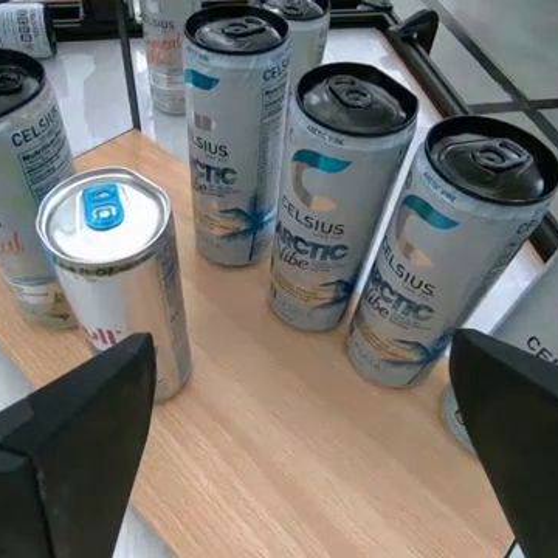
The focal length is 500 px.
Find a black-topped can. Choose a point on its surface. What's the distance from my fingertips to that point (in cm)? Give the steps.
Where the fingertips would meet: at (304, 361), depth ≈ 10.9 cm
Black-topped can: at (482, 180), depth ≈ 19.1 cm
Ahead = object depth − fingertip depth = 19.1 − 10.9 = 8.2 cm
Right of the fingertips ≈ 7.6 cm
Down from the fingertips ≈ -5.5 cm
Straight-line distance = √(ahead² + right² + down²) = √(8.2² + 7.6² + (-5.5)²) = 12.5 cm
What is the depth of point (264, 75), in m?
0.25
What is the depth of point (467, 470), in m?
0.28
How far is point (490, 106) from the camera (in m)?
2.13
